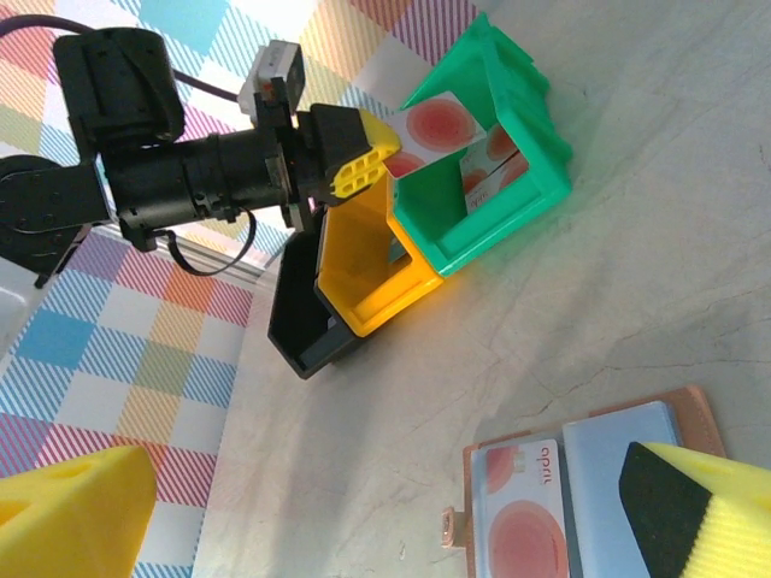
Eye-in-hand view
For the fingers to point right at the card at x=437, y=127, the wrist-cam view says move up.
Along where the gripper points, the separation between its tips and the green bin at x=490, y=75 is 30.1 centimetres.
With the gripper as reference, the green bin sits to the right.
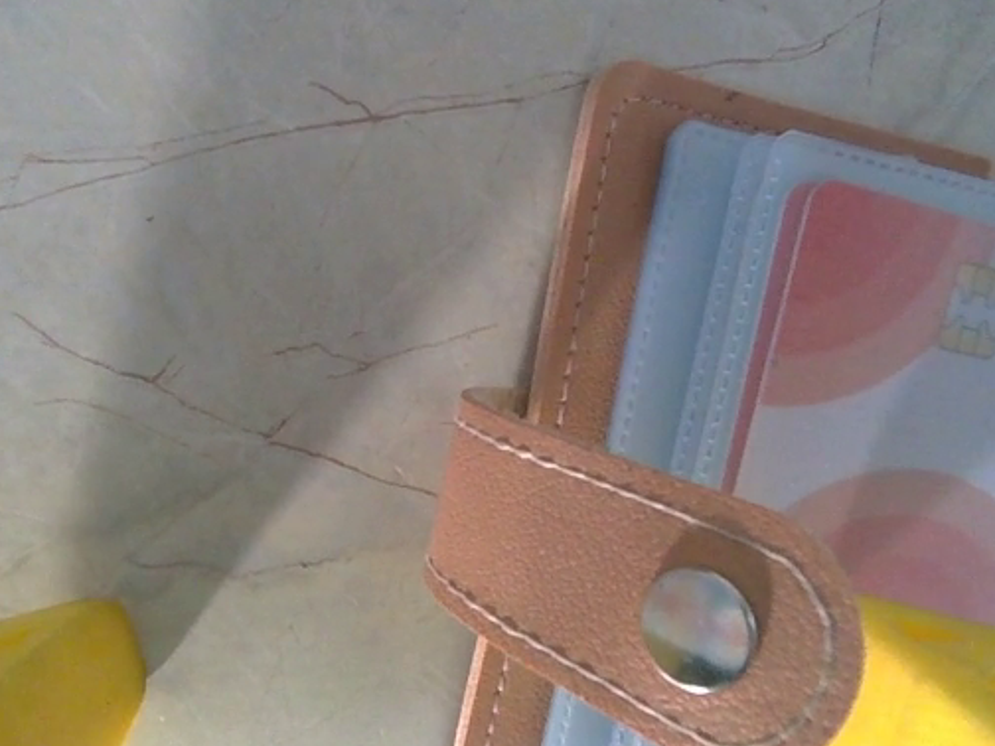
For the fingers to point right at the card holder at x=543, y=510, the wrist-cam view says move up.
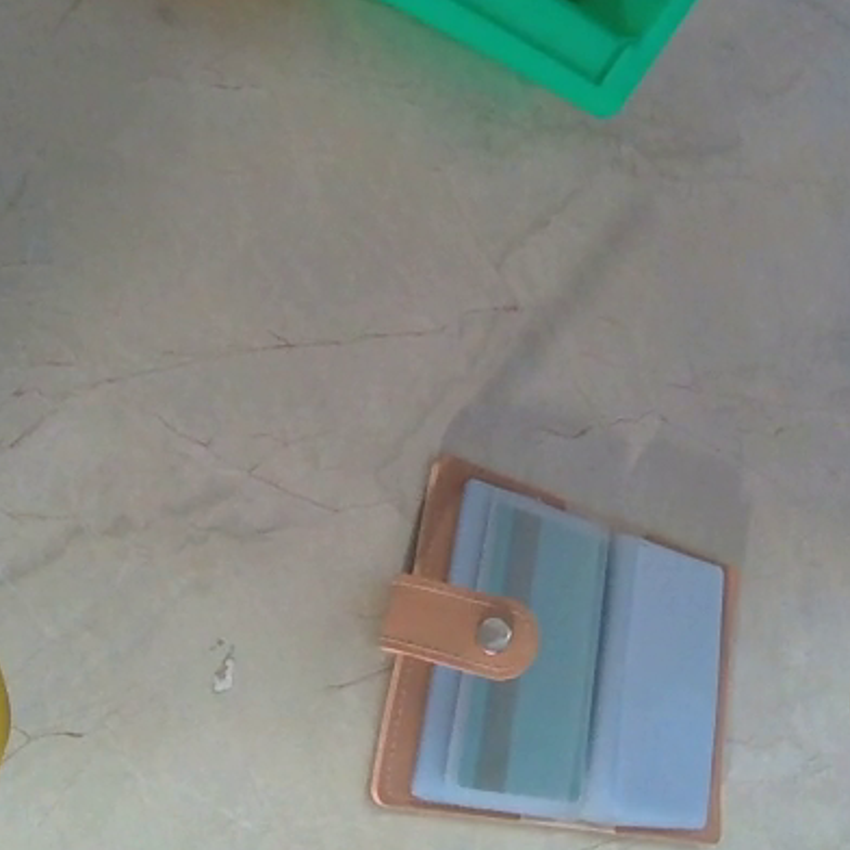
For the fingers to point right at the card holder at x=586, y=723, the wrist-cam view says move down.
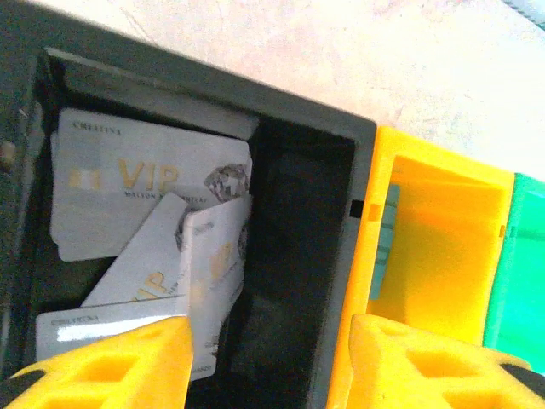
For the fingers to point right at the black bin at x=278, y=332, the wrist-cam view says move down.
